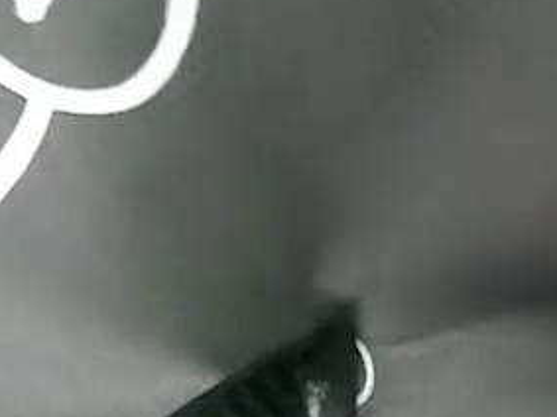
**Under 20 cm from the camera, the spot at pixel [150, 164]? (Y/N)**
Y.

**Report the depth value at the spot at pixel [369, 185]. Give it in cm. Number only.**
11.4

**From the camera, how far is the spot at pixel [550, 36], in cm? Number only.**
10.1

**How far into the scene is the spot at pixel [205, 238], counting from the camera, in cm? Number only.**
12.0

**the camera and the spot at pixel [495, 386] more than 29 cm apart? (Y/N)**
N.

